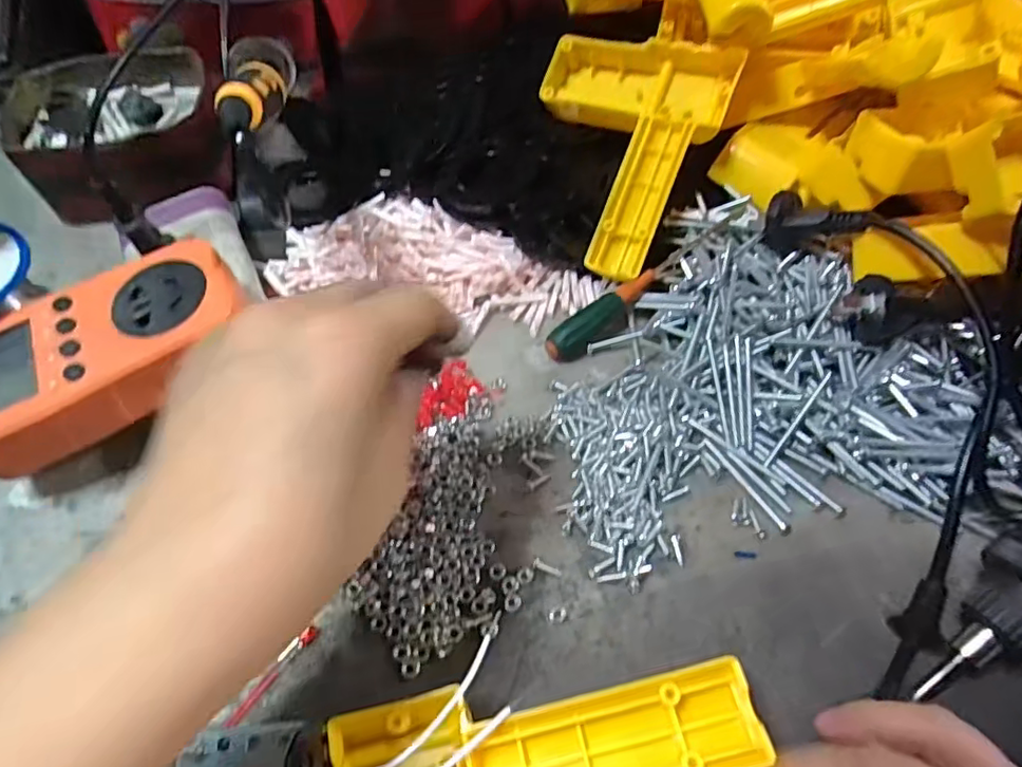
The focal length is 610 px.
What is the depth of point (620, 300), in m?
0.35
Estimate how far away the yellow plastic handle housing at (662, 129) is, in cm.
37.6
